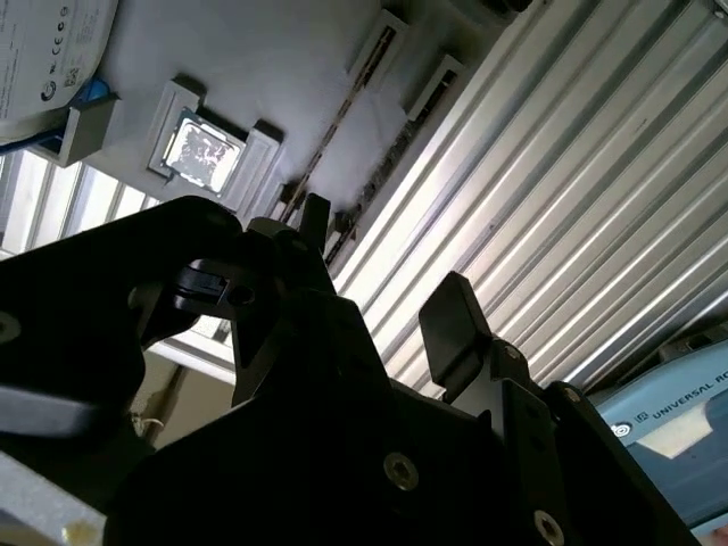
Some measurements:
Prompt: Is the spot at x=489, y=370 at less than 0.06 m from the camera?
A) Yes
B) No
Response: B

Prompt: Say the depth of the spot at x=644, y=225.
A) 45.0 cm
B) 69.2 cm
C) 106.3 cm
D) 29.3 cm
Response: D

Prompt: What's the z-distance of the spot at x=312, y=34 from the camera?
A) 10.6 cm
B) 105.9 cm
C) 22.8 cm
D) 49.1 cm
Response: C

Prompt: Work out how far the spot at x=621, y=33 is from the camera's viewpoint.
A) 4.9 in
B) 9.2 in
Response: B

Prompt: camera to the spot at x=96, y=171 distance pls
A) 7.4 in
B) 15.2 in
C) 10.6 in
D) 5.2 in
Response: C

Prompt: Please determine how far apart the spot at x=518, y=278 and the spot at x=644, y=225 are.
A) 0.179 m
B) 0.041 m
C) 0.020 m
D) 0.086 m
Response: D

